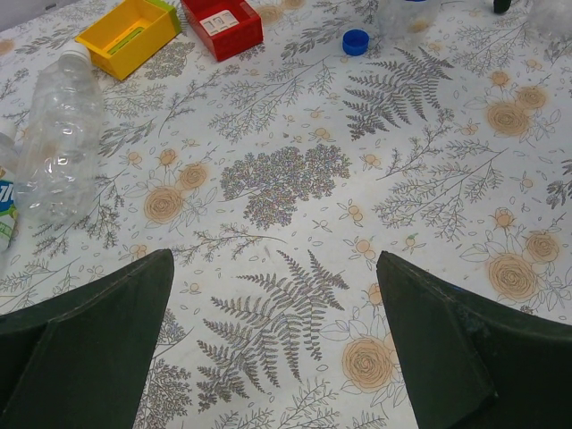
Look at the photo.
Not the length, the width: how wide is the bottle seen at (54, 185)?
74 mm
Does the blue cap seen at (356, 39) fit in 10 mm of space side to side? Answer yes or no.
No
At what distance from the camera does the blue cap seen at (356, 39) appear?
413 mm
